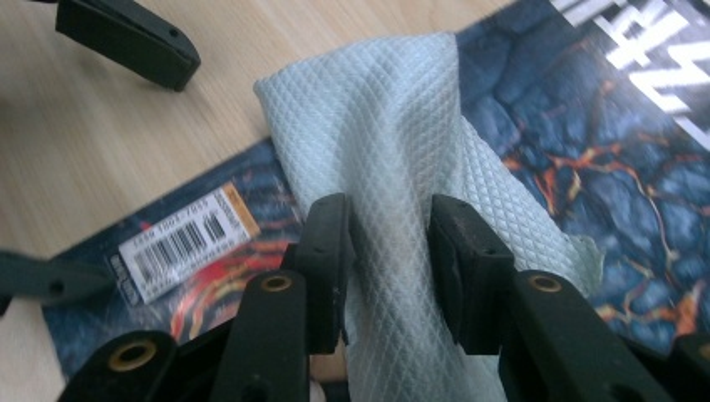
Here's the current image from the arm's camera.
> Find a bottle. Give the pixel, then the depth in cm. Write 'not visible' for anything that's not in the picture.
not visible
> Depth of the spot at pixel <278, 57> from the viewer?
About 14.4 cm
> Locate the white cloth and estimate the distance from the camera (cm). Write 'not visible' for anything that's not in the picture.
<402, 141>, 8.8 cm
